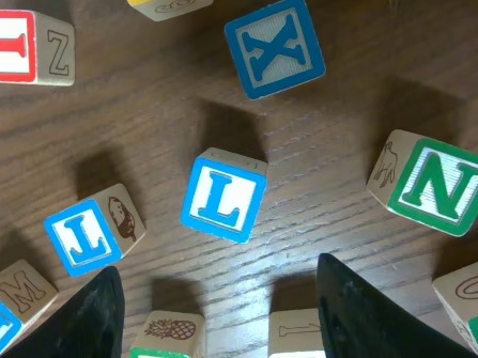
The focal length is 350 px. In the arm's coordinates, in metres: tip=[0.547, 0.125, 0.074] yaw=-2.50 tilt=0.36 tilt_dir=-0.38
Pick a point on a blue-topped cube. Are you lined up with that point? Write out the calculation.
Blue-topped cube: at (275, 49)
Spot straight below the gripper: (232, 235)
Error right in the image: about 0.015 m
Error up in the image: about 0.072 m
Image right, in the arm's axes = (cos(yaw), sin(yaw)) = (cos(-2.50), sin(-2.50)) = (-0.801, -0.598)
Image up, in the arm's axes = (-sin(yaw), cos(yaw)) = (0.598, -0.801)
Move = error right * image right + error up * image up = 0.015 * (-0.801, -0.598) + 0.072 * (0.598, -0.801) = (0.031, -0.067) m
New position = tip + move = (0.547, 0.125) + (0.031, -0.067) = (0.578, 0.058) m
Length of the move = sqrt(0.031^2 + (-0.067)^2) = 0.074 m
Lined up (within 0.02 m)? 0.074 >= 0.02, so no
